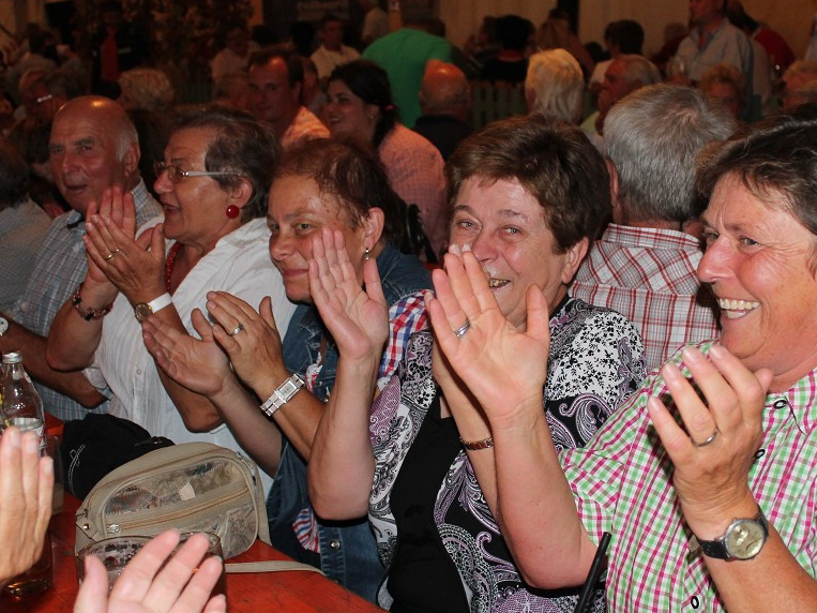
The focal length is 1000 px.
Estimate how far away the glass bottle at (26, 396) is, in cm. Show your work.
Edges: (17, 351), (40, 441)
True span ≈ 22.3 cm
Apparent span = √((40 − 17)² + (441 − 351)²) = 93 px
Depth = focal length × true span ÷ apparent span = 1000 × 22.3 ÷ 93 = 239.8 cm
